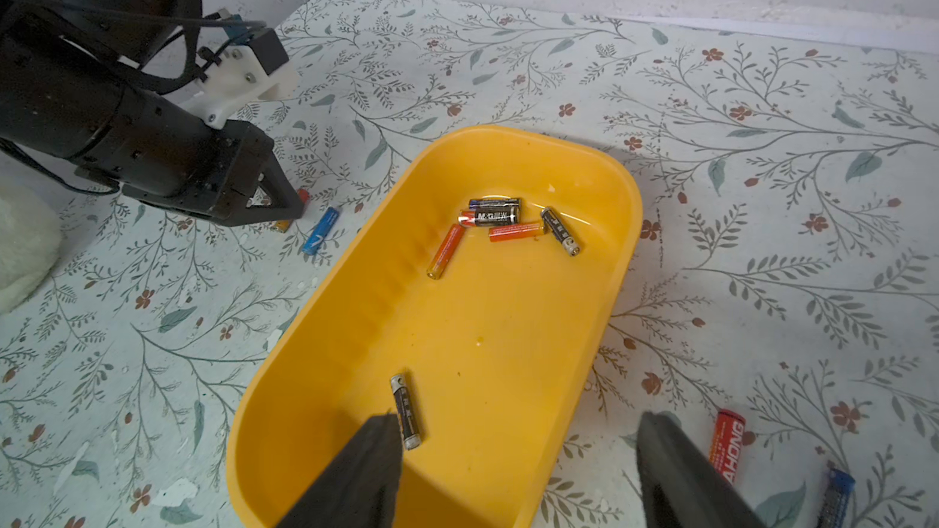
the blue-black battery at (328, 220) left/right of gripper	left
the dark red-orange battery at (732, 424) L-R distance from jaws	right 11.1 cm
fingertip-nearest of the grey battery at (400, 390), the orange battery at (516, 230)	the grey battery
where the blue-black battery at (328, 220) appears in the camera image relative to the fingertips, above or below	above
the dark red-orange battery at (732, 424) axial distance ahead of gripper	8.0 cm
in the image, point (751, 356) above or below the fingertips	above
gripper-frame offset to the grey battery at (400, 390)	left 7.7 cm, down 12.3 cm, forward 12.0 cm
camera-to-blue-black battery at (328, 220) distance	36.1 cm
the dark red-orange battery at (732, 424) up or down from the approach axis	down
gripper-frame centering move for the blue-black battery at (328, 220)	left 17.2 cm, down 8.0 cm
